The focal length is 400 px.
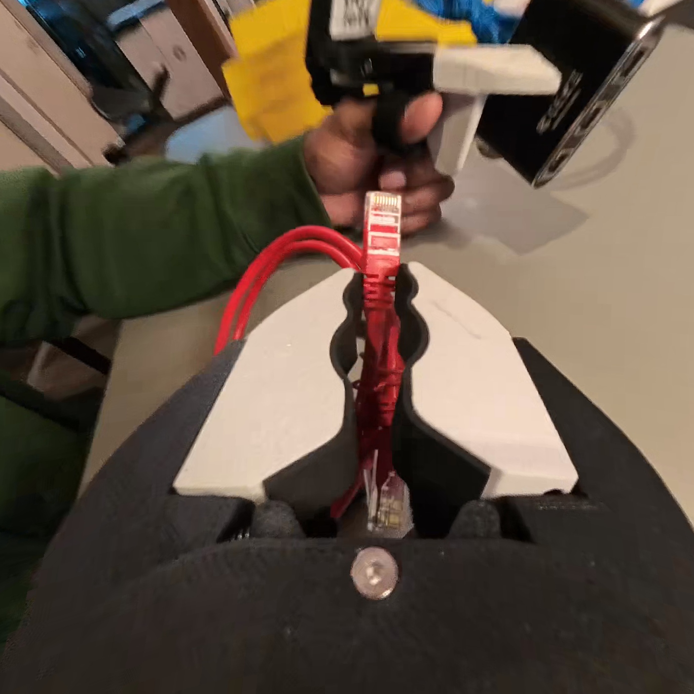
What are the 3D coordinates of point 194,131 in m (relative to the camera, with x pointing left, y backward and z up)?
(0.234, -0.607, 0.340)

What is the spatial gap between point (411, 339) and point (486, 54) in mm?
144

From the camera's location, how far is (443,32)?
35.3 cm

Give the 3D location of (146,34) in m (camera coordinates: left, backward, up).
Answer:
(1.549, -2.972, 2.452)

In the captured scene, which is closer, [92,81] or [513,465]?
[513,465]

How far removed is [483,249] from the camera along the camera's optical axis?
0.846 feet

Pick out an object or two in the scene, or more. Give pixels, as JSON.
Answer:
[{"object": "red ethernet cord", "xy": [379, 337]}]

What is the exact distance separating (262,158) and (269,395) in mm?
250

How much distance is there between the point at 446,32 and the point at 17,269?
1.434ft

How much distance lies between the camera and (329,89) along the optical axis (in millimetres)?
254

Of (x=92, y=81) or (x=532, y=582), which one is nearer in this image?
(x=532, y=582)

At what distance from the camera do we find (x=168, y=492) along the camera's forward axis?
0.07 m

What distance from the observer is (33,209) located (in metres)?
0.33

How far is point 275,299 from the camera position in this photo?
12.45 inches

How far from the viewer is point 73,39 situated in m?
3.53

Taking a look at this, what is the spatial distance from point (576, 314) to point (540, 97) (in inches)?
4.48

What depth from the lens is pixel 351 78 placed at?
0.658 ft
